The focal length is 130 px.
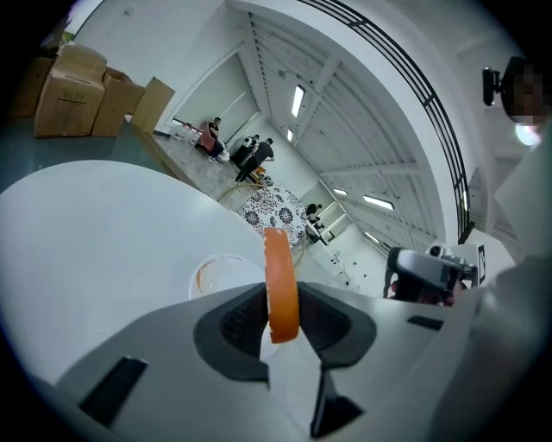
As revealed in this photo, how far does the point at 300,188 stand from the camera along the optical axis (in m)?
5.382

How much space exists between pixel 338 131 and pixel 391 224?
323.8 cm

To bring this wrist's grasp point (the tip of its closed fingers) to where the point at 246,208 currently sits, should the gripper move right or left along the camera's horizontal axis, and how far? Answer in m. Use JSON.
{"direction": "left", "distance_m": 0.201}

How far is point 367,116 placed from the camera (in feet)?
5.084

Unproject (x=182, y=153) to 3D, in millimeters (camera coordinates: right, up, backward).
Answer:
(-2114, 1498, -2325)

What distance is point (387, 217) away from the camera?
3.556 m

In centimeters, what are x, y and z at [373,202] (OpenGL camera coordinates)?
(263.0, 50.0, -308.7)

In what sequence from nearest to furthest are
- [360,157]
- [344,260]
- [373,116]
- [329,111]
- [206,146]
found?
1. [373,116]
2. [329,111]
3. [360,157]
4. [206,146]
5. [344,260]

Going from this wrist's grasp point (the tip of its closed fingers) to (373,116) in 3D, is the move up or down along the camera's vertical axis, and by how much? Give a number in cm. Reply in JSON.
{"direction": "up", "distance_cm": 172.1}

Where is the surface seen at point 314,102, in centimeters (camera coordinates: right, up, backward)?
(80.0, 259.2, -221.5)

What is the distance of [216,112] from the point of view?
9.756ft

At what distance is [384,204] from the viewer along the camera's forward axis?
8.724ft

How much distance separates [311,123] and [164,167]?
150.07 inches

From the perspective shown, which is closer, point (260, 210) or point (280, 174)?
point (260, 210)

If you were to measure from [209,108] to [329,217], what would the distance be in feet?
18.784

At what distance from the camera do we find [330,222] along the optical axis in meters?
5.507

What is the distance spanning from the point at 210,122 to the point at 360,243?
7.552 meters

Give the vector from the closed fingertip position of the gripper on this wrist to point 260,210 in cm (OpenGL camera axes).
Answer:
(-11.9, 11.9, -69.7)

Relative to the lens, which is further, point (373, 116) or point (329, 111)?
point (329, 111)

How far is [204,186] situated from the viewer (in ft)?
7.420

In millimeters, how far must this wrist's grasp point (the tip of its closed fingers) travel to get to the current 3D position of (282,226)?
723

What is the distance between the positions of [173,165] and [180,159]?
29.07 inches

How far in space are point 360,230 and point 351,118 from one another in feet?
15.965

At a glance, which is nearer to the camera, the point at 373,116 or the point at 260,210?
the point at 260,210

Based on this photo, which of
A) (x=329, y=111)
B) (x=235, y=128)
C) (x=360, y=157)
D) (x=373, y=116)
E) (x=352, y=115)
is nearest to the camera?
(x=373, y=116)

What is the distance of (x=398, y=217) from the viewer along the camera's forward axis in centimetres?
299.4

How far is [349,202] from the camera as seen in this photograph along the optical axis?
510.8 centimetres
